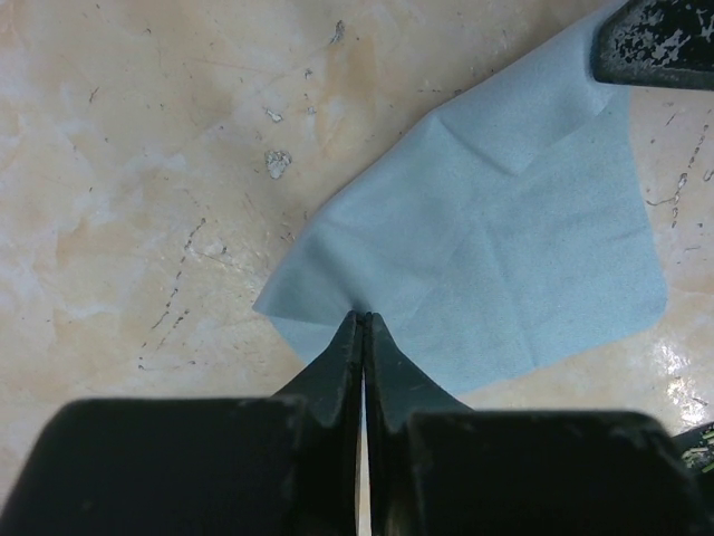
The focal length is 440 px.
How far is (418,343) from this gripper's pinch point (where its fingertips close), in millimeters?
23

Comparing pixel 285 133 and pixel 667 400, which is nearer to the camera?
pixel 285 133

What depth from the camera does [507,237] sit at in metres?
0.145

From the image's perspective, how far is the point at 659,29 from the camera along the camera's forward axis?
8.7 centimetres

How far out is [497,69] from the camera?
0.130 meters

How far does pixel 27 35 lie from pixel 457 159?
0.451 feet

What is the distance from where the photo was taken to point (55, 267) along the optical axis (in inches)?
6.19

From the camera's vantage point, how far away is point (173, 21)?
12.9cm

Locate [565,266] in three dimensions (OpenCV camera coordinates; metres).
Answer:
(0.069, -0.001, 0.148)

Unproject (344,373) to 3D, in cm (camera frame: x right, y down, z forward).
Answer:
(-0.4, 2.2, 9.3)

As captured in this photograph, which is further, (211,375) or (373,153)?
(211,375)

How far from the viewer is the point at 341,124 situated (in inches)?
5.38

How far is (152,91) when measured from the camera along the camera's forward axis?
0.446 feet

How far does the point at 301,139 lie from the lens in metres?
0.139

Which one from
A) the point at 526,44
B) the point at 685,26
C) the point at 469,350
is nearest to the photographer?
the point at 685,26

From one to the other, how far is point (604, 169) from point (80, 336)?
196 mm

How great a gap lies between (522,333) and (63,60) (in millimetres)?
176

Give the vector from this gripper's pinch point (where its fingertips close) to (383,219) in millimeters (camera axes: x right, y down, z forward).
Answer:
(6, -35, -7)

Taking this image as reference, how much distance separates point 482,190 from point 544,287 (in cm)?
4.2

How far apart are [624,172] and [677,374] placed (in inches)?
3.17

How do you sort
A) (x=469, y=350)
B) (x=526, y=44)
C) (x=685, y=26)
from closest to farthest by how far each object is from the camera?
(x=685, y=26) → (x=526, y=44) → (x=469, y=350)

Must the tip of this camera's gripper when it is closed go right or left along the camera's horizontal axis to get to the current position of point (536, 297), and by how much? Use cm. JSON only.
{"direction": "right", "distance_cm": 6.0}

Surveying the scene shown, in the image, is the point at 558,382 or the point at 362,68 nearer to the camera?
the point at 362,68

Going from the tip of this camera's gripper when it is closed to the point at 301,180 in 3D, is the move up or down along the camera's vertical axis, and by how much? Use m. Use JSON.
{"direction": "up", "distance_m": 0.048}

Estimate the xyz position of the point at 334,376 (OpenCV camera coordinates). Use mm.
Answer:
(-6, 23, 91)

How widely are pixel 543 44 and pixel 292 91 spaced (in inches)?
2.86

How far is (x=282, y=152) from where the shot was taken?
5.53 inches
